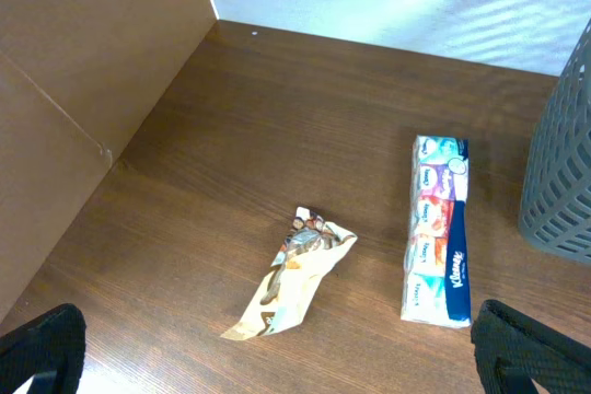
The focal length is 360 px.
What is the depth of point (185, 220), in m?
0.590
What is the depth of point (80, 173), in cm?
60.6
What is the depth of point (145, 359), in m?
0.496
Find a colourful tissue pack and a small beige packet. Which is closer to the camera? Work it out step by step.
Colourful tissue pack: pixel (438, 286), depth: about 43.1 cm
Small beige packet: pixel (319, 242), depth: about 48.0 cm
Comparison: 43.1 < 48.0
Closer to the camera: colourful tissue pack
